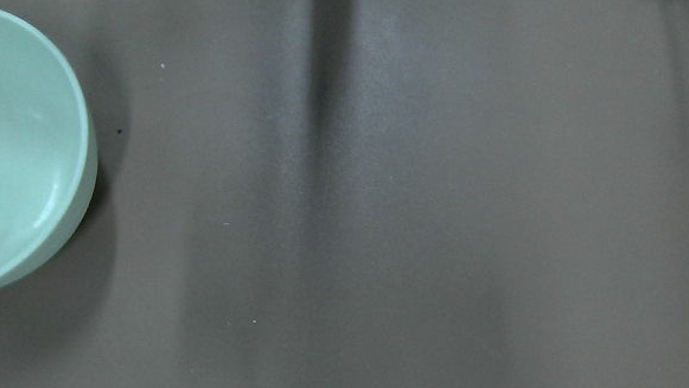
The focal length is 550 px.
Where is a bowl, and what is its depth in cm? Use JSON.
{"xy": [19, 133], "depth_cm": 28.5}
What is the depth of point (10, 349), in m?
0.272
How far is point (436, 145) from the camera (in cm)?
29.3
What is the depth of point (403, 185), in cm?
28.9
